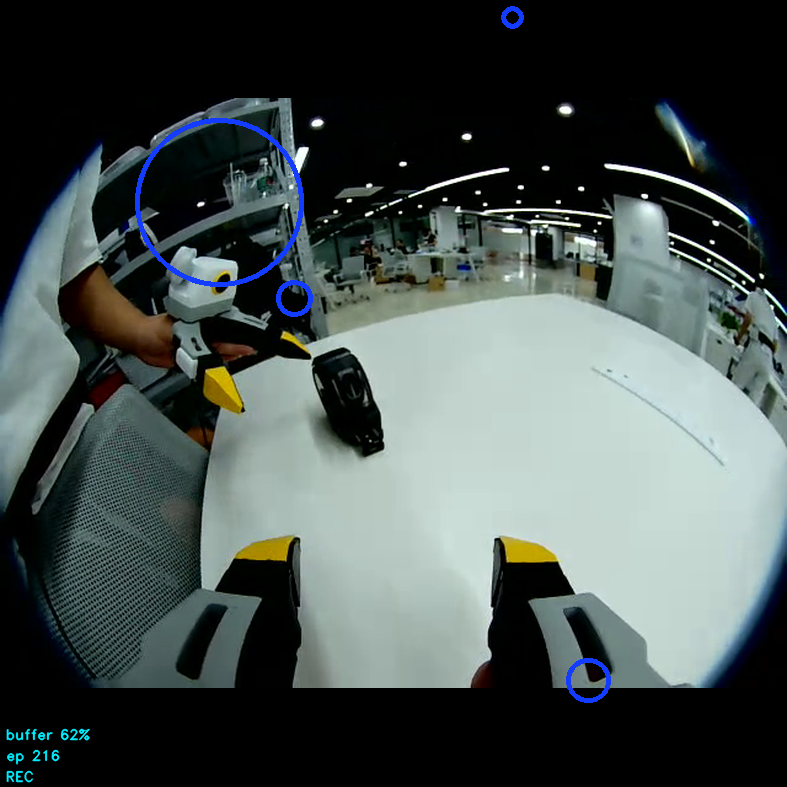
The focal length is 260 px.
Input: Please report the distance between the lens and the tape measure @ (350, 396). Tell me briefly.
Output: I'd say 26.3 centimeters.
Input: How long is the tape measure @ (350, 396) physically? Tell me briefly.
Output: I make the tape measure @ (350, 396) about 12.3 centimeters.
